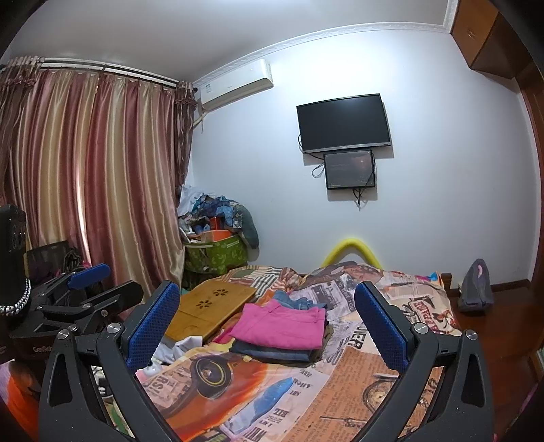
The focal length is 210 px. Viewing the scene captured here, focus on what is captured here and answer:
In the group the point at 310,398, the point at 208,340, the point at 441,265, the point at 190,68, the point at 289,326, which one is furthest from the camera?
the point at 190,68

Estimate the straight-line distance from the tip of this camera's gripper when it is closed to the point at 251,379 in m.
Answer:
0.441

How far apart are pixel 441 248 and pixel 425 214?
0.331 m

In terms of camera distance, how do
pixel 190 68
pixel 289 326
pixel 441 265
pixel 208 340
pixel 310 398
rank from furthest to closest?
pixel 190 68 > pixel 441 265 > pixel 208 340 > pixel 289 326 > pixel 310 398

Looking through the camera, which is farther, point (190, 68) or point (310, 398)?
point (190, 68)

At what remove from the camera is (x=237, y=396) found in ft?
1.150

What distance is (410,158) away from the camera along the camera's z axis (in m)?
1.275

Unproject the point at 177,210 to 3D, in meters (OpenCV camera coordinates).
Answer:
(-0.904, -0.160, 2.015)

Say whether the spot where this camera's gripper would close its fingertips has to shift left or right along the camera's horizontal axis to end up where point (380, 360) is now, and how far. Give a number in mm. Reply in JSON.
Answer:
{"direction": "right", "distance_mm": 283}

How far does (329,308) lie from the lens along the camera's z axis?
0.737 meters

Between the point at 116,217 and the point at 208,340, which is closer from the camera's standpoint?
the point at 208,340

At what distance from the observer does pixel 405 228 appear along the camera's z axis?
1.393 metres

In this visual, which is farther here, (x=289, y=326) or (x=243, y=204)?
(x=243, y=204)

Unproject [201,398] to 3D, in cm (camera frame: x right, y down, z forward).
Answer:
(-14.4, 38.4, 33.4)

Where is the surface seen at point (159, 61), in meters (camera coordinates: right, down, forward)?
(-1.095, -1.689, 1.449)

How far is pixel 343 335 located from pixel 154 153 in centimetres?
205.6

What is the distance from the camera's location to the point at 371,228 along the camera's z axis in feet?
5.032

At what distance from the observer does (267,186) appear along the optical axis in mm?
1904

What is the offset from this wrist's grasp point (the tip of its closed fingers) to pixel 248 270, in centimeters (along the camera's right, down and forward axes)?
(-11.8, 25.7, 125.0)

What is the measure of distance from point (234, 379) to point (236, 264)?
1525mm

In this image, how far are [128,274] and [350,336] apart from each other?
1613 mm

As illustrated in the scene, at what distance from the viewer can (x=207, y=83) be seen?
1932 millimetres

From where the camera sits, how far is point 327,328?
2.009 feet

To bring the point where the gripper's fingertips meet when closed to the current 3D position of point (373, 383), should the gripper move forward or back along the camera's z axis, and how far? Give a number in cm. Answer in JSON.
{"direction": "forward", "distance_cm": 19.6}

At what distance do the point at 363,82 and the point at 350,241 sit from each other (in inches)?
53.25

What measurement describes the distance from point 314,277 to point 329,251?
828mm

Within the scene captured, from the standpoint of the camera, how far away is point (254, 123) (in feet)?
6.088
